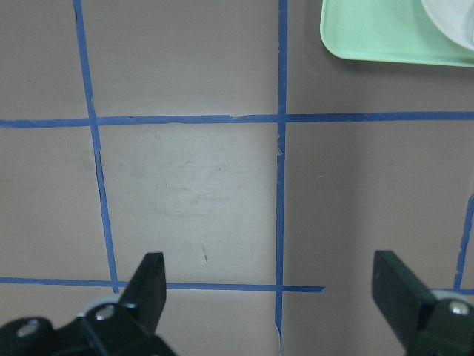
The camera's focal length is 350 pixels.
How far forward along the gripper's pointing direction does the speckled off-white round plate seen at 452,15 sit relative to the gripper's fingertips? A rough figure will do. Approx. 26 centimetres
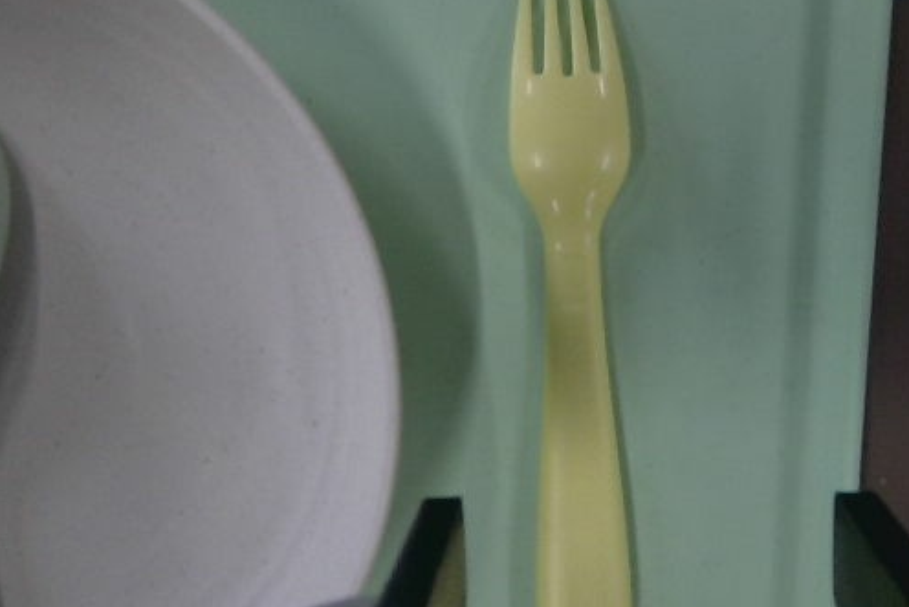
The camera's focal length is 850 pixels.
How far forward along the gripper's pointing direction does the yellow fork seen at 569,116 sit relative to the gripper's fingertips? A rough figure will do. Approx. 4 centimetres
